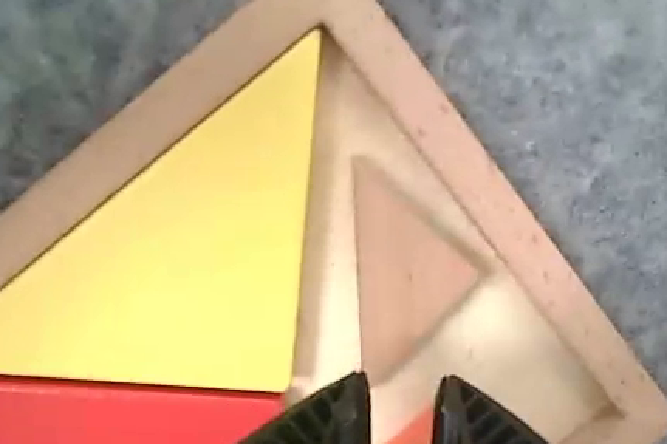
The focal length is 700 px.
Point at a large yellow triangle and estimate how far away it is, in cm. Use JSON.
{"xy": [177, 273], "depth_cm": 13.5}
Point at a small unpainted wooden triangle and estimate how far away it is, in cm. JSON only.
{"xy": [409, 265], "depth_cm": 14.8}
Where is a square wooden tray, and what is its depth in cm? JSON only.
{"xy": [539, 263], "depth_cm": 14.5}
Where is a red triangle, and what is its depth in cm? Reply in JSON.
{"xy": [84, 443], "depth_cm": 14.0}
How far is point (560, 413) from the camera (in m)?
0.160
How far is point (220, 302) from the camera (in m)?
0.138
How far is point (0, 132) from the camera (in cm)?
13.1
